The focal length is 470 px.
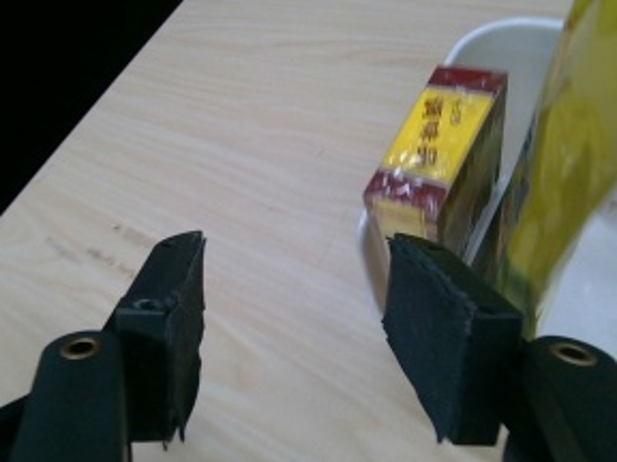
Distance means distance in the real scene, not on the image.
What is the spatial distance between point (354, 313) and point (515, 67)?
143 mm

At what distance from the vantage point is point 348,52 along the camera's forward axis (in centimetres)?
36.4

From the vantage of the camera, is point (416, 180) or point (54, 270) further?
point (54, 270)

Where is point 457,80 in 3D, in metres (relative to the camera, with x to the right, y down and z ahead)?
(0.049, -0.050, 0.162)

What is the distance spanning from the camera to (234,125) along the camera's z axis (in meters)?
0.35

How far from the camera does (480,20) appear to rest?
0.35m

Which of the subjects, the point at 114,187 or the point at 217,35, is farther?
the point at 217,35

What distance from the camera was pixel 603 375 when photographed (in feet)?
0.22

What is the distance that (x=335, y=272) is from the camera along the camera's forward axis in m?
0.27

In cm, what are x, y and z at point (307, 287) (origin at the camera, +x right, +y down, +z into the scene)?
(-0.1, 3.3, 27.2)

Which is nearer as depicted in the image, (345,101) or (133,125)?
(345,101)

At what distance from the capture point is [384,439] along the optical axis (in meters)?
0.23

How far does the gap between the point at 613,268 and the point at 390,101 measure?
0.538 ft

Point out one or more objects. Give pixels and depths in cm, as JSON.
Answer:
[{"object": "yellow-and-red box", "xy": [431, 163], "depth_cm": 14.5}]

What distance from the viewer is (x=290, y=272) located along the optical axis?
0.915ft

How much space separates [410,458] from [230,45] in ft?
1.13

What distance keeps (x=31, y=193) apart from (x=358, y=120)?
10.79 inches

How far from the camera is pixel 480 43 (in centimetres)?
21.7
